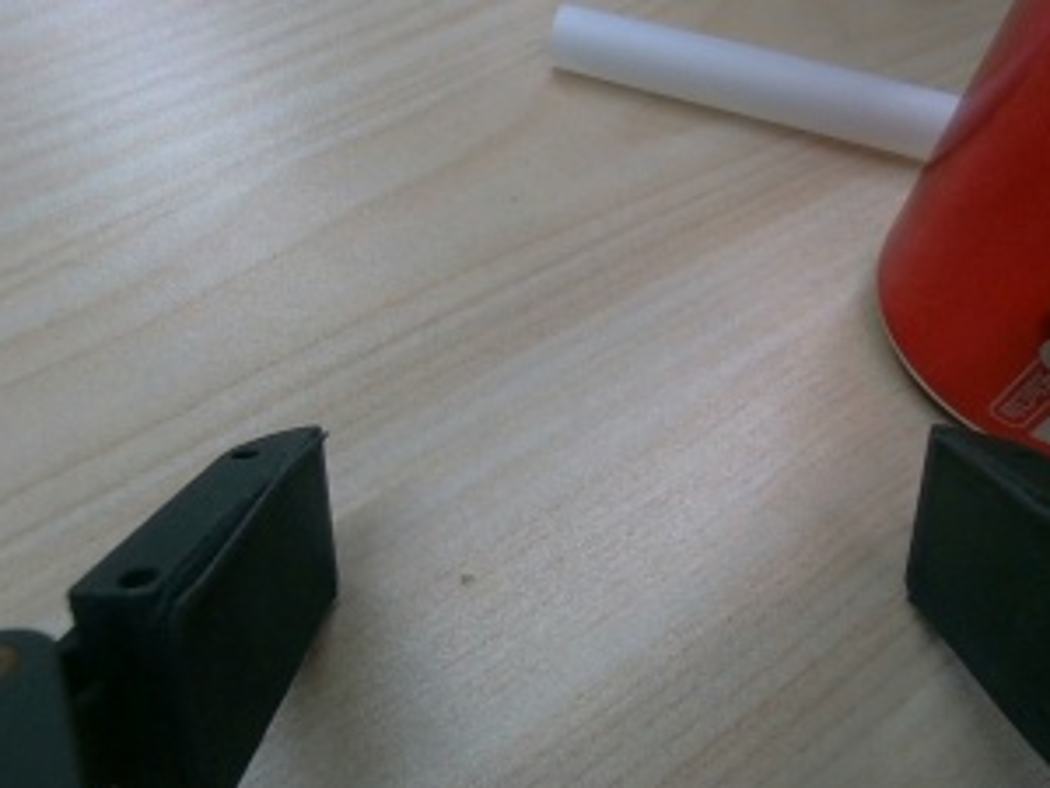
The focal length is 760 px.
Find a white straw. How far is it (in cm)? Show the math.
Position in the image: (806, 96)
Edges: (743, 113), (758, 52)
Span in pixels = sqrt((758 - 743)^2 + (113 - 52)^2) = 63 px
Actual span ≈ 1.1 cm
Depth = focal length * actual span / span in pixels = 760 * 1.1 / 63 = 13.3 cm
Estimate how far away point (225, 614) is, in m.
0.065
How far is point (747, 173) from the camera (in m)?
0.141
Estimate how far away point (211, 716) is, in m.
0.063
